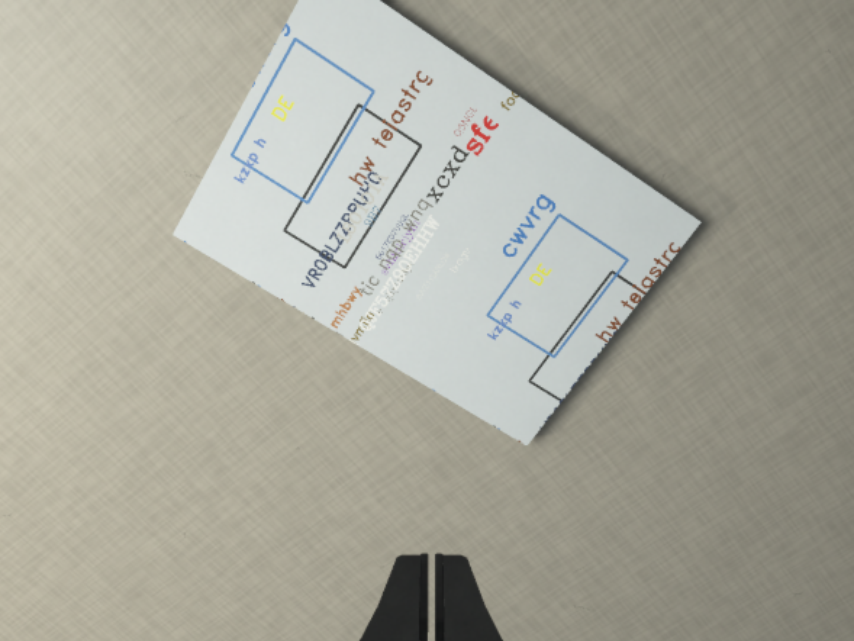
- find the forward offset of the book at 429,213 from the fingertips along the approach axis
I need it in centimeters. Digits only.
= 27
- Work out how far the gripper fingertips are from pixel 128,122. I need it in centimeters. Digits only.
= 32
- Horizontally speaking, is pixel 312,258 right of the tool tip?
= no
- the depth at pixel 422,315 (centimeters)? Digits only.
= 41
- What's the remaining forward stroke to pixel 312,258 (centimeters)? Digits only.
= 27
